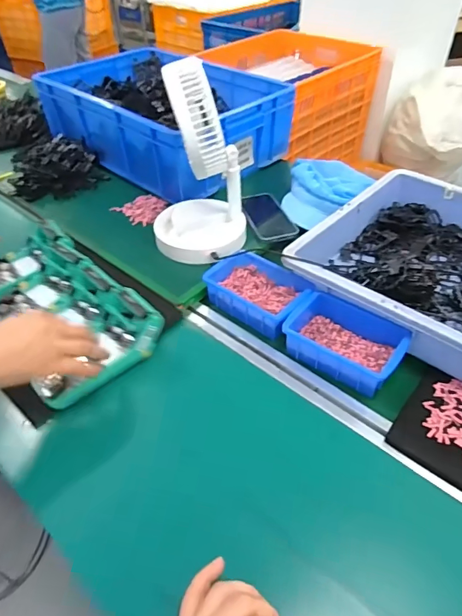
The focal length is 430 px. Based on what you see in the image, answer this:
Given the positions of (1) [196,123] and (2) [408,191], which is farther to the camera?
(2) [408,191]

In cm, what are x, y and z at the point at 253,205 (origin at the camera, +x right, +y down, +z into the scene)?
(5.1, -23.4, 99.2)

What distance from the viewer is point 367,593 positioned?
23.55 inches

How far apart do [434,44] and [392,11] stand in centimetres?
21.7

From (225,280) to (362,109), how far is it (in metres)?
1.224

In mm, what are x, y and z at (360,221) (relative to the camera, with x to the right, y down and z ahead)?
(235, -157, 785)

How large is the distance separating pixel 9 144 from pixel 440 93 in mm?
1358

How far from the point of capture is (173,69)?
588 millimetres

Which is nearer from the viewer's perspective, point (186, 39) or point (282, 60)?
point (282, 60)

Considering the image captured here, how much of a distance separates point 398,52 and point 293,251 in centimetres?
159.1

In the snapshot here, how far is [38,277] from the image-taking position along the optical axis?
0.694m

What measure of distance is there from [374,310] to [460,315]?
5.80 inches

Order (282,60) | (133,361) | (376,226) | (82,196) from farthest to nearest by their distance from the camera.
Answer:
(282,60)
(82,196)
(376,226)
(133,361)

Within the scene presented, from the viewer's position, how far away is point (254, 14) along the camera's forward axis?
7.141 feet

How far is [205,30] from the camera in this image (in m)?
2.021

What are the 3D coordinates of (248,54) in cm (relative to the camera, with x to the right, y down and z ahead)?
(6.8, -96.5, 165.1)

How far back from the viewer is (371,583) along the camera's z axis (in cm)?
59.2

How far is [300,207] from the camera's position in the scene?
2.796 ft

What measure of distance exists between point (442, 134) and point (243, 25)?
1.272m

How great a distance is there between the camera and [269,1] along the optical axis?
2.413 m

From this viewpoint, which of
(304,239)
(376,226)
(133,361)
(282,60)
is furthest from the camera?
(282,60)

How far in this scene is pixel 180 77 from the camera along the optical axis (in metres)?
0.572

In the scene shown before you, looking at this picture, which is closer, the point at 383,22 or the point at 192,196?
the point at 192,196
